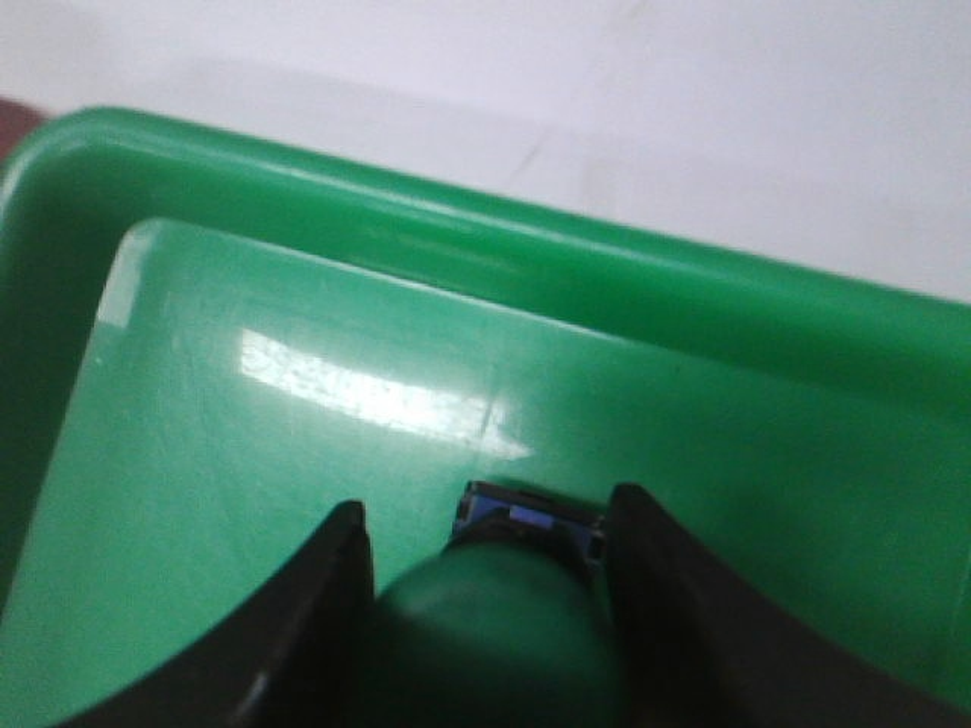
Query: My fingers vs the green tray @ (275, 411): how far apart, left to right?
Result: 2.2 inches left.
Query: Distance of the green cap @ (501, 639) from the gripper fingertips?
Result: 1.0 inches.
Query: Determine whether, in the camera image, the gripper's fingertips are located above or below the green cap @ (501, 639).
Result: Above.
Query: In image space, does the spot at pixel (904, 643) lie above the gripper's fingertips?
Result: No.
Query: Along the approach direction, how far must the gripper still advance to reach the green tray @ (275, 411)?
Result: 2.8 inches.
